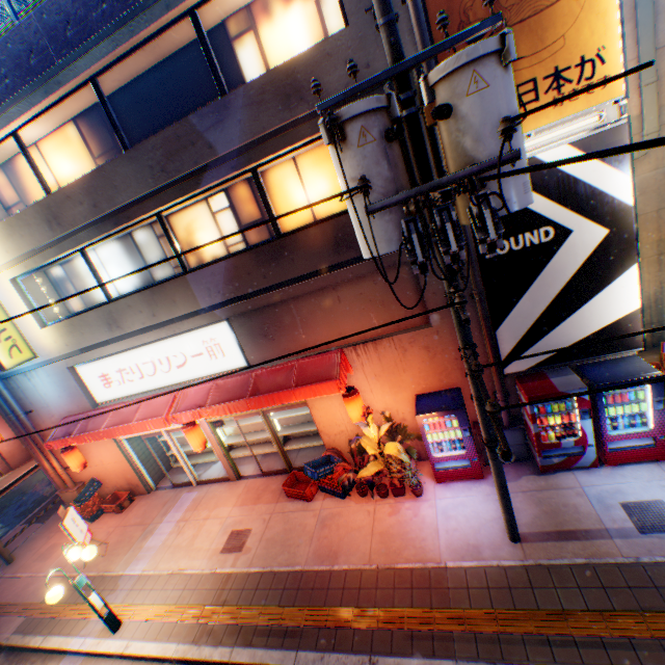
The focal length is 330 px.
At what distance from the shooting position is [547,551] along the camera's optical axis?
607cm

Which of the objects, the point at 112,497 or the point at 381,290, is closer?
the point at 381,290

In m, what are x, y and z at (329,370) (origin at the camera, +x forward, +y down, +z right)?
(8.02, 0.92, -0.06)

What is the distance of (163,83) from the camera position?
7.95 m

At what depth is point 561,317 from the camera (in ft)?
22.5

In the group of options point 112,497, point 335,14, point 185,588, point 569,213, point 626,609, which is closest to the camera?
point 626,609

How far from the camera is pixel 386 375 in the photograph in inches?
332

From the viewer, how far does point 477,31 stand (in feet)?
12.1

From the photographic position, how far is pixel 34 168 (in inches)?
336

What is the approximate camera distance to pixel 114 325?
9664 mm

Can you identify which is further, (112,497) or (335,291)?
(112,497)

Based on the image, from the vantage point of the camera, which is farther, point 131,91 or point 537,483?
point 131,91

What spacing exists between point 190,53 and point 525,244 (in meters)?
8.48

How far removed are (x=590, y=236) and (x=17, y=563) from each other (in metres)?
18.8

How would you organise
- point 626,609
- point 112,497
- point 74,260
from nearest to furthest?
point 626,609 < point 74,260 < point 112,497

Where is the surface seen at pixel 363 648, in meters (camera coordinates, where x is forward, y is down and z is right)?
(5.67, 5.40, 0.52)

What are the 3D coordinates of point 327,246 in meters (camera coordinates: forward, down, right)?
(7.52, -1.94, -0.11)

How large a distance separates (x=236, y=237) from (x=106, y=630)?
9894mm

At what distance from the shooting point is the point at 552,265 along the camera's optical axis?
21.5 feet

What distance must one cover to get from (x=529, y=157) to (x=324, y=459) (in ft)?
27.8

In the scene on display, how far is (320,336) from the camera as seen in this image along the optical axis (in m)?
8.72

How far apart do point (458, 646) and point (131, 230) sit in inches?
457

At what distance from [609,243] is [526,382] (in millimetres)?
3129
